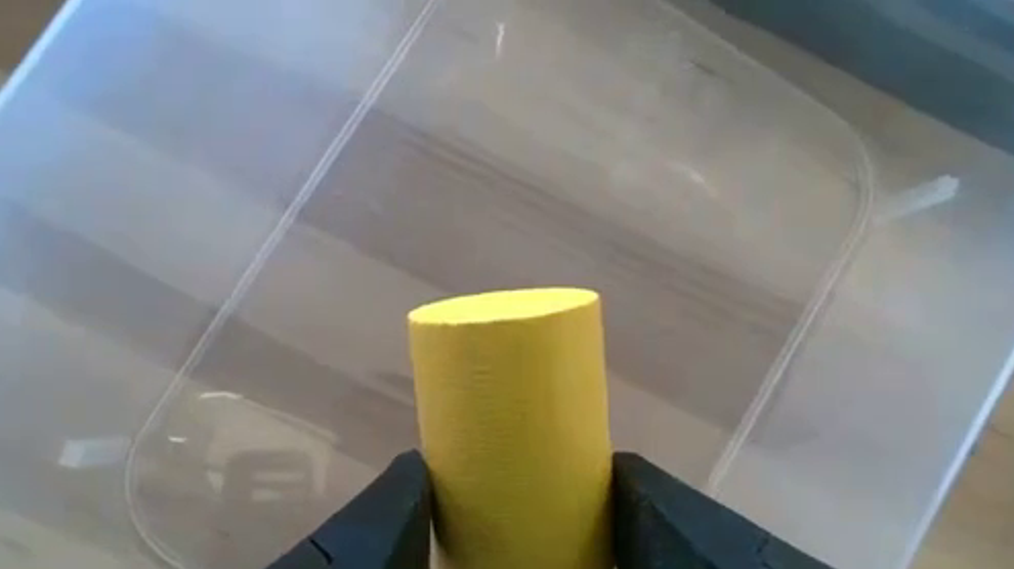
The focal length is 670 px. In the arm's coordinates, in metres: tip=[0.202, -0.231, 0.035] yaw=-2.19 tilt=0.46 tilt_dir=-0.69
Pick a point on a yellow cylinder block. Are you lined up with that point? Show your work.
Yellow cylinder block: at (513, 479)
Going straight down, the gripper lands at: (524, 480)
Error right in the picture: about -0.003 m
Error up in the picture: about 0.001 m
Picture right, in the arm's axes = (cos(yaw), sin(yaw)) = (cos(-2.19), sin(-2.19)) = (-0.580, -0.814)
Picture up, in the arm's axes = (-sin(yaw), cos(yaw)) = (0.814, -0.580)
Move = error right * picture right + error up * picture up = -0.003 * (-0.580, -0.814) + 0.001 * (0.814, -0.580) = (0.003, 0.002) m
New position = tip + move = (0.202, -0.231) + (0.003, 0.002) = (0.205, -0.229) m
Length of the move = sqrt(0.003^2 + 0.002^2) = 0.004 m
Lined up (within 0.02 m)? 0.004 < 0.02, so yes
